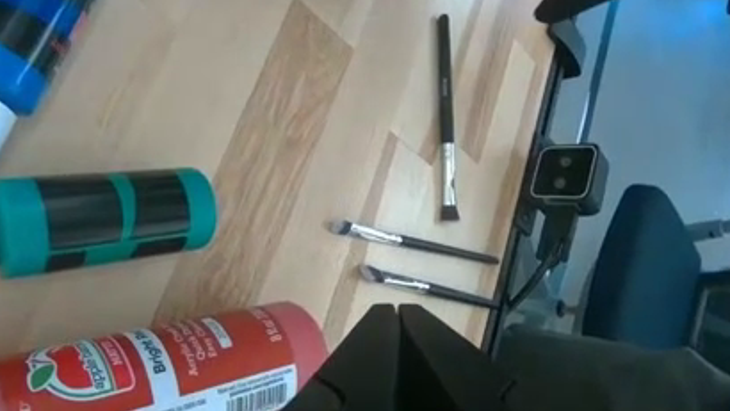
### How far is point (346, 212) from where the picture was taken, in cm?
Roughly 31.9 centimeters.

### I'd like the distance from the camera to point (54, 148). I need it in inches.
The depth is 8.5 inches.

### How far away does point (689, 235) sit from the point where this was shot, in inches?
63.0 inches from the camera.

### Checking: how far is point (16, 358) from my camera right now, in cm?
Around 18.0 centimeters.

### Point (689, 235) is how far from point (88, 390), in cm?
Approximately 173.1 centimeters.

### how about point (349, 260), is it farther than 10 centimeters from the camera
Yes

